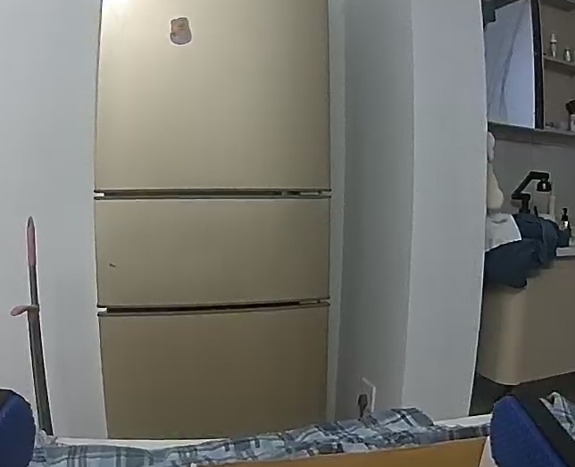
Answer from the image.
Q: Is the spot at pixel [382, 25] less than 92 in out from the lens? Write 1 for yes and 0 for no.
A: 1
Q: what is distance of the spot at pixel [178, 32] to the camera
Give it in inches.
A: approximately 44.1 in
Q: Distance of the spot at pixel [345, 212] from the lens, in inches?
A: approximately 70.8 in
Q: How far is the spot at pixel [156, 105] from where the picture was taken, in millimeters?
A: approximately 1122 mm
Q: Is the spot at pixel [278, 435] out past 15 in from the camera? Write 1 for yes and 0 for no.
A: 1
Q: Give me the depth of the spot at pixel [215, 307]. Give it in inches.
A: approximately 47.0 in
